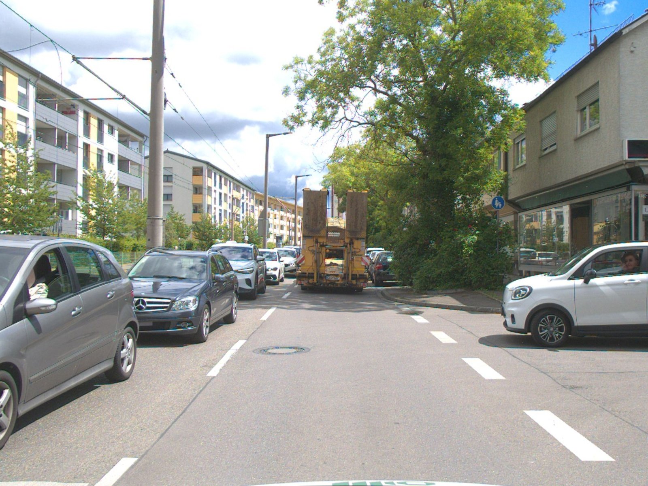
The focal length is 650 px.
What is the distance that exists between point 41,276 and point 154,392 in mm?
1703

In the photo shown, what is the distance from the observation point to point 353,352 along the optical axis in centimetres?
990

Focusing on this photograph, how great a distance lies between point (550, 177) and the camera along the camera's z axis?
22.2 m

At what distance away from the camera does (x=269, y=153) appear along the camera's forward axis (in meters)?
49.5

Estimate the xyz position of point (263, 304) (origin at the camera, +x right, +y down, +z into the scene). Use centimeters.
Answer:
(-170, 166, 1861)

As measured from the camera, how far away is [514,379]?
25.2 feet

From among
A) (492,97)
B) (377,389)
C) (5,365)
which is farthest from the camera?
(492,97)

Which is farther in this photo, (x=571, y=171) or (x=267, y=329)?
(x=571, y=171)

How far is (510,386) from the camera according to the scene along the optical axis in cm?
729

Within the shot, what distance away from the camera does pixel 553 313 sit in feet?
32.8

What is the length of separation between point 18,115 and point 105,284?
149 feet

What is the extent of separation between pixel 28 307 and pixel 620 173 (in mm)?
15706

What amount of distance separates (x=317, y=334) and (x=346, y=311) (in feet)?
14.9

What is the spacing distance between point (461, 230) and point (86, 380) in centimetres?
1673

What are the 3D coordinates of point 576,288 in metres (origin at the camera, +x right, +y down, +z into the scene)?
(3.90, 0.67, 9.93)

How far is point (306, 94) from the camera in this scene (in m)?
23.6

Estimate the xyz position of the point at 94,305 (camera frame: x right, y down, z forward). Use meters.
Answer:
(-2.31, 0.60, 6.71)

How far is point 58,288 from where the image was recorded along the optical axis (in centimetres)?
657

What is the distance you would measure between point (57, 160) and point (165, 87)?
36874 millimetres

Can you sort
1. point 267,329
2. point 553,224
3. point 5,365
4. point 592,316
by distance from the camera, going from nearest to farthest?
point 5,365, point 592,316, point 267,329, point 553,224

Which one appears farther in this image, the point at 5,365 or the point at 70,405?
the point at 70,405

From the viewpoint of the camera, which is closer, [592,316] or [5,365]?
[5,365]

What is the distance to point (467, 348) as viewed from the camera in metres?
10.2
